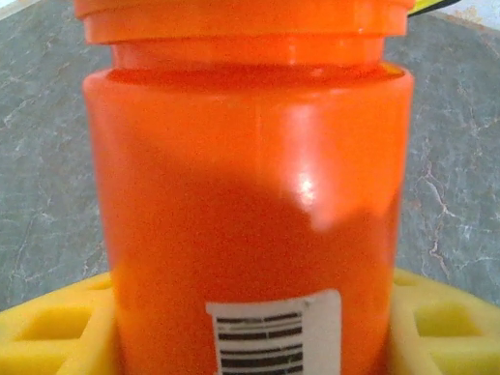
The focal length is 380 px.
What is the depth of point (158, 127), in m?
0.05
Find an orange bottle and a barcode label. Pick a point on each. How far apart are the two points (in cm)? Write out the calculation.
Orange bottle: pixel (249, 109), depth ≈ 4.4 cm
Barcode label: pixel (291, 335), depth ≈ 5.2 cm
Offset across the image ≈ 3.1 cm
Depth offset = 5.2 − 4.4 = 0.8 cm
Distance = √(offset across the image² + depth offset²) = √(3.1² + 0.8²) = 3.2 cm
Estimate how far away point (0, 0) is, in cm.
51.3
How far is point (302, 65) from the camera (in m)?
0.05
